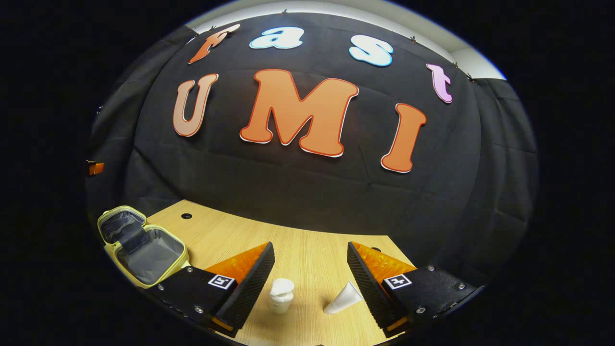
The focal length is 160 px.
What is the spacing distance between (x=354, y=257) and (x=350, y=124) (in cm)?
44.6

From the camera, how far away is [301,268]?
0.399m

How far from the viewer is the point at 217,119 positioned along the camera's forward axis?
1.431 feet

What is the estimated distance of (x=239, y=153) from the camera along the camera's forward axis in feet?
1.596

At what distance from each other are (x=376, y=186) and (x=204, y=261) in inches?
25.77

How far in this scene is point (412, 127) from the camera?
0.448m

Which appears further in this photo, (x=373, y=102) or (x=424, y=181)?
(x=424, y=181)

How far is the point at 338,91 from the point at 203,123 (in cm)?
49.9

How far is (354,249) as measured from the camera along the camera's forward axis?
12.5 centimetres

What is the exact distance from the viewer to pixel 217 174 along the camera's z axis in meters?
0.518

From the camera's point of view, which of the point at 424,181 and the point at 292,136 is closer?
the point at 292,136

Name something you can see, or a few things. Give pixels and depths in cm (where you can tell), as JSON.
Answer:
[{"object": "pump bottle", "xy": [280, 295]}, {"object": "wooden table", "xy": [307, 250], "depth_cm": 50.1}, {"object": "suitcase", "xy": [141, 245]}, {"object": "tube", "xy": [341, 299]}]

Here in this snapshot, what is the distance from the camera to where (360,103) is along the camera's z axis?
1.401 ft

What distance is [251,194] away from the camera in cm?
55.4

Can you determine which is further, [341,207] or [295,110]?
[341,207]

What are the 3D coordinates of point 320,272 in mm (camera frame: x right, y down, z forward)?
(35, 336, 391)

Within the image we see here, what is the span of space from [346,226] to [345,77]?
66.0 cm

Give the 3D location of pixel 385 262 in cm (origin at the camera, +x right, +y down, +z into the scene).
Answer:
(6.0, 7.6, 9.2)
